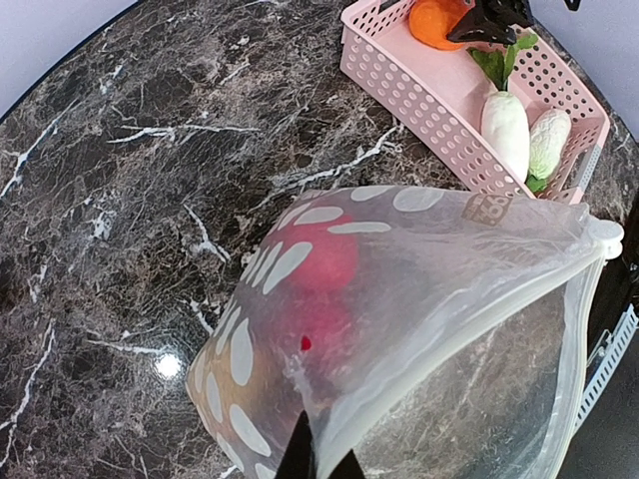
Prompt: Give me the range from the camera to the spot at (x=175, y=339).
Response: From the look of it, the spot at (x=175, y=339) is 0.299 m from the camera.

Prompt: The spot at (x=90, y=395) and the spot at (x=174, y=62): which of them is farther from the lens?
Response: Checking the spot at (x=90, y=395) against the spot at (x=174, y=62), the farther from the camera turns out to be the spot at (x=174, y=62).

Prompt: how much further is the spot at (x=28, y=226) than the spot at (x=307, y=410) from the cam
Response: The spot at (x=28, y=226) is more remote from the camera than the spot at (x=307, y=410) by 0.218 m.

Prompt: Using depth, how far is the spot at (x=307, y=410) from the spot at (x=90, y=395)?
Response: The distance of the spot at (x=307, y=410) from the spot at (x=90, y=395) is about 0.325 m.

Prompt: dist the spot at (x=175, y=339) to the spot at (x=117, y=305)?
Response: The real-world distance between the spot at (x=175, y=339) and the spot at (x=117, y=305) is approximately 0.069 m.

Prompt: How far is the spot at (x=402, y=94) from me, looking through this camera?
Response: Measured from the camera, the spot at (x=402, y=94) is 0.309 m away.

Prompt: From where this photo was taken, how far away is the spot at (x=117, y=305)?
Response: The distance from the camera to the spot at (x=117, y=305) comes out to 0.298 m.

